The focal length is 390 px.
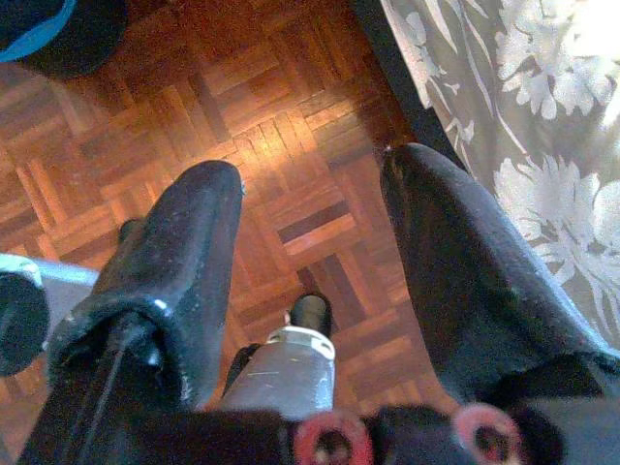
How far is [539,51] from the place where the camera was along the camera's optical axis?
0.262 m

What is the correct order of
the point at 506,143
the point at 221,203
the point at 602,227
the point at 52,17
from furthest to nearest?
the point at 52,17 → the point at 506,143 → the point at 602,227 → the point at 221,203

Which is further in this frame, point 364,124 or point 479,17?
point 364,124

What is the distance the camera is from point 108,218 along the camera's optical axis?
0.689 meters

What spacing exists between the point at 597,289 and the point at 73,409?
1.294 ft

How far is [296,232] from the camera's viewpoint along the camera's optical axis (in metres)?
0.672

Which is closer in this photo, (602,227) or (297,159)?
(602,227)

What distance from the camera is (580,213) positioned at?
0.975 ft

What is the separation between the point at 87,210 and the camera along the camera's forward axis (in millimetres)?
692

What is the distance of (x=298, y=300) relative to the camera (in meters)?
0.667

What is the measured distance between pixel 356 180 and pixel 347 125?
0.308 ft

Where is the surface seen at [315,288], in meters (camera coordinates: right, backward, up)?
(0.016, -0.677, -0.101)

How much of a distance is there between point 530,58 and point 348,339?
0.523 metres

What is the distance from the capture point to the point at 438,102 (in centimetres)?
42.7

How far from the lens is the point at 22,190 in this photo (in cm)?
70.3

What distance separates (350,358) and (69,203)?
57.2 cm

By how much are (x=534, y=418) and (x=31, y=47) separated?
661 mm

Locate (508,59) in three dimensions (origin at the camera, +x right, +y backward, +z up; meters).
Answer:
(0.151, -0.286, 0.128)

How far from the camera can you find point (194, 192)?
0.239 feet

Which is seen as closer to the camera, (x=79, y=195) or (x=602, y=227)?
(x=602, y=227)

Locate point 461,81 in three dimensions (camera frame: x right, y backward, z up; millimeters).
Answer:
(146, -360, 139)

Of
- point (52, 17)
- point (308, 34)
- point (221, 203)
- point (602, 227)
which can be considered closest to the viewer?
point (221, 203)

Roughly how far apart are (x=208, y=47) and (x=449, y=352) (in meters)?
0.704
